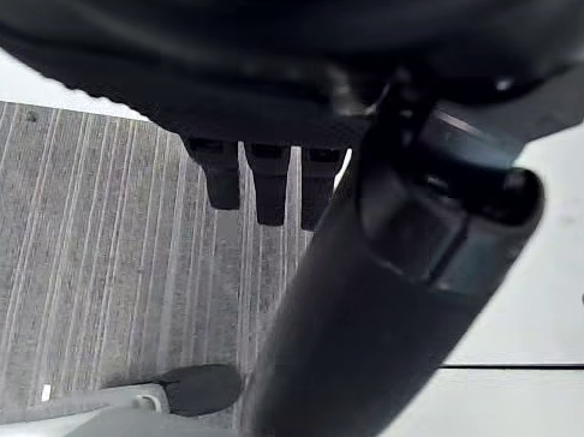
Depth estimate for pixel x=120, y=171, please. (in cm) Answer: 66.0 cm
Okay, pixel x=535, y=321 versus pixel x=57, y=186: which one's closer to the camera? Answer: pixel x=535, y=321
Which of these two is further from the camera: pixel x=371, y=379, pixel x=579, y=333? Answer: pixel x=579, y=333
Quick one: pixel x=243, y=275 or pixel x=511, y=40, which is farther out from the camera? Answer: pixel x=243, y=275
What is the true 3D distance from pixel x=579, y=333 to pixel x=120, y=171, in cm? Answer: 66.9 cm
